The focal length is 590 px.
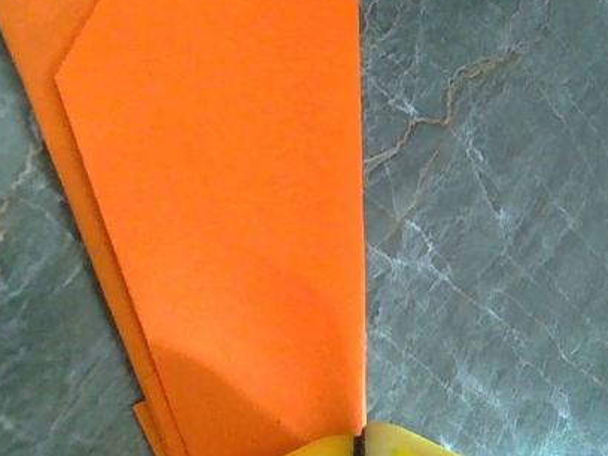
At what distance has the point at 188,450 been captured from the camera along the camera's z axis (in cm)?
8.1

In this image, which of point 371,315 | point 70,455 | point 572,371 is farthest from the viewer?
point 572,371

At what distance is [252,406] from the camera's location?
8.6 centimetres

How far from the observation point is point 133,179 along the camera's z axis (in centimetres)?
8.0

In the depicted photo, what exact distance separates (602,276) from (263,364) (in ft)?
0.314

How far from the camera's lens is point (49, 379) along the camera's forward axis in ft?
0.248

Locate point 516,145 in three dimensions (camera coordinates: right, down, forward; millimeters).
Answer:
(47, -18, 127)

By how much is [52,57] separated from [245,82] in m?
0.025

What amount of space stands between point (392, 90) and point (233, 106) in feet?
0.120

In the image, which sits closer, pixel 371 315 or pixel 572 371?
pixel 371 315

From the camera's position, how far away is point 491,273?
118 mm

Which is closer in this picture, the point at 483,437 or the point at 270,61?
the point at 270,61

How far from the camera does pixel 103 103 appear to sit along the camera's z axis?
7.9 cm

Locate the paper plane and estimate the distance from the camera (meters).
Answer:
[234, 184], 0.086 meters

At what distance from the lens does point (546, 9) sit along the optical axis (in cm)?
13.8

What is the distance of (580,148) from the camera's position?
5.49 inches

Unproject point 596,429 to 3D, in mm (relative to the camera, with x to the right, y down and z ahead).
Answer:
(69, 48, 131)
